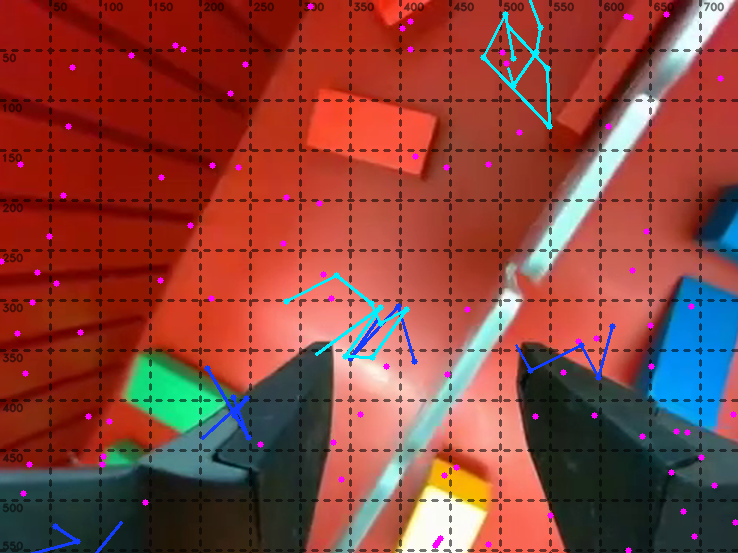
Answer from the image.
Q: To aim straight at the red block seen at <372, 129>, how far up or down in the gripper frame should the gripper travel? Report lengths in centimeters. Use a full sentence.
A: In the tool frame, the up-or-down offset from the tool line to the red block seen at <372, 129> is 3.6 centimeters up.
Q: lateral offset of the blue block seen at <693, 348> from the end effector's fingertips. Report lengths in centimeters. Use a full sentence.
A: For the fingers to line up with the blue block seen at <693, 348>, the hand should shift 12.6 centimeters right.
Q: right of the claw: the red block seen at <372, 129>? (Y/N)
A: N.
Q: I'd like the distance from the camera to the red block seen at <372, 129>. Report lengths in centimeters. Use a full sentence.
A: The picture puts the red block seen at <372, 129> at a depth of 24.9 centimeters.
